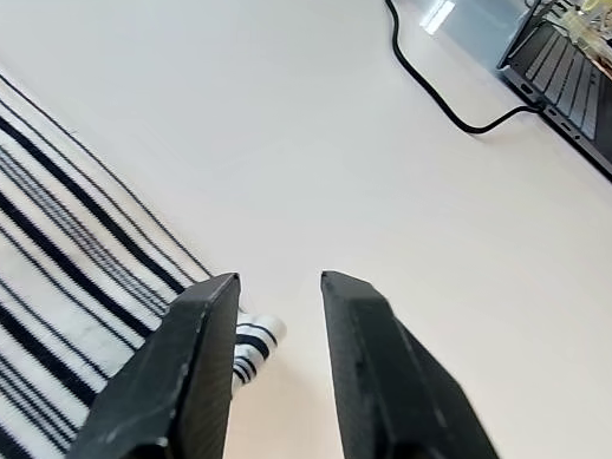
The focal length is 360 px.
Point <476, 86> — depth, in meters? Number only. 0.39
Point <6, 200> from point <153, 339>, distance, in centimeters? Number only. 10
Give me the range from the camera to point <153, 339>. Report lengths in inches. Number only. 3
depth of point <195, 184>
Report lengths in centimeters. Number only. 17
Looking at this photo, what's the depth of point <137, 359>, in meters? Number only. 0.06
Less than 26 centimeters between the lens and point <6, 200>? Yes
